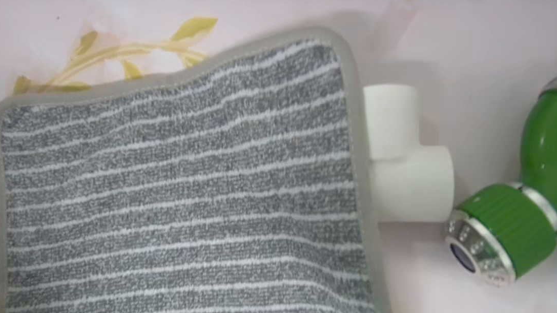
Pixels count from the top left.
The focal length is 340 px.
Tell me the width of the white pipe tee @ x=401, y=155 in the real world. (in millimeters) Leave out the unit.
37
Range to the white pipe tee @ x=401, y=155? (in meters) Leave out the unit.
0.154
